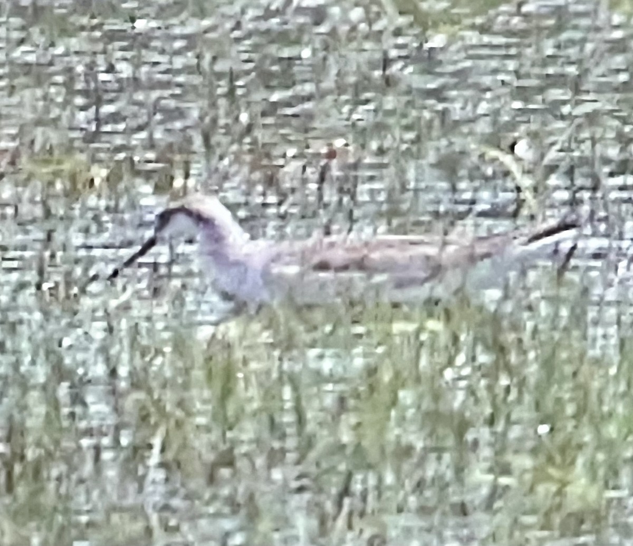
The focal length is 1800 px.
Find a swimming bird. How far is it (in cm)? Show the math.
Position in the image: (351, 258)
Endpoints: (92, 277), (563, 262)
Apparent span = √((563 - 92)² + (277 - 262)²) = 471 px
Physical span ≈ 21.0 cm
Distance = focal length × physical span / apparent span = 1800 × 21.0 / 471 = 80.3 cm
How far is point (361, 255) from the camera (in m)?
0.80
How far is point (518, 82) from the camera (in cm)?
80.3
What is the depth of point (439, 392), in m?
0.80
